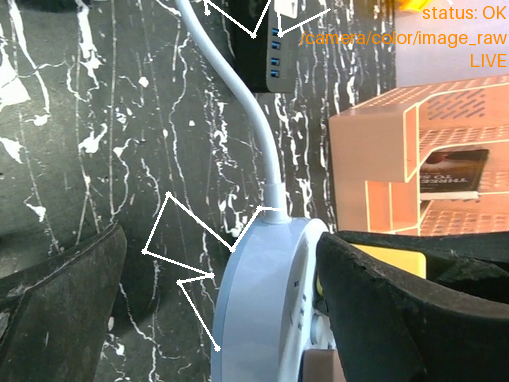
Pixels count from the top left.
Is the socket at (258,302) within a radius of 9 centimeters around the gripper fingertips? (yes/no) yes
